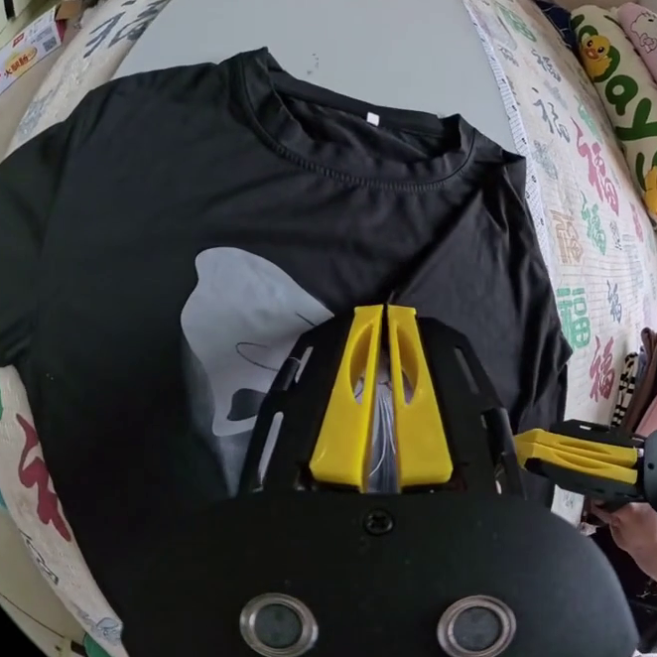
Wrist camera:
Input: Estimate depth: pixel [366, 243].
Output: 19.5 centimeters
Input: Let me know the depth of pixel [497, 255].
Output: 22.6 centimeters
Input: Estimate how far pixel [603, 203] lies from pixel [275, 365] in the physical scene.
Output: 66.9 centimeters
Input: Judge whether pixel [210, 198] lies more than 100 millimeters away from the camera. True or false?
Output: true
